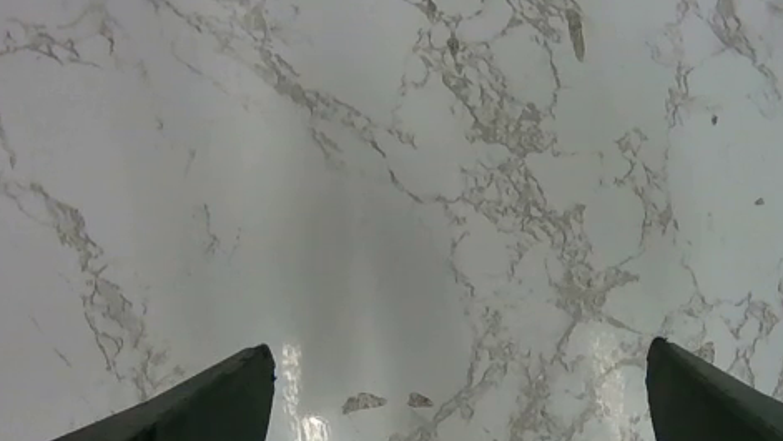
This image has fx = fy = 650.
> What distance along the pointing axis separates the jaws from the veined marble at (x=449, y=142)? In inches, please.
4.6in
> If the jaws kept going straight ahead, would they pass within 0.6in of the veined marble at (x=449, y=142)? Yes or no?
no
